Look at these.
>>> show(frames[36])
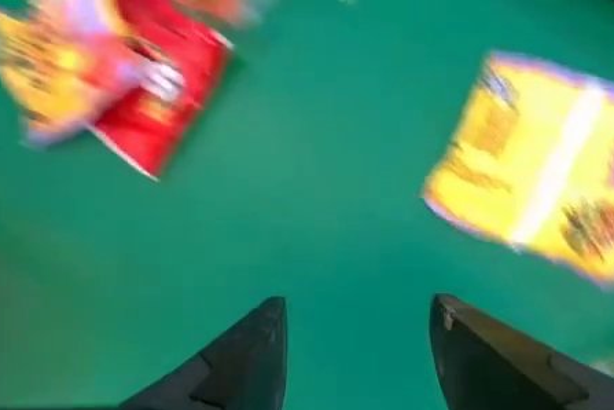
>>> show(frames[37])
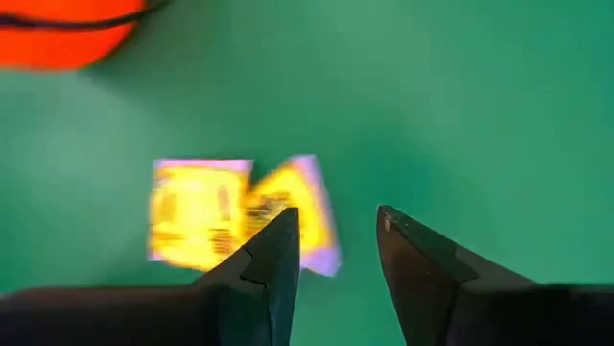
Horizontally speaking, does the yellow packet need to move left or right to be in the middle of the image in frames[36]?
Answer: left
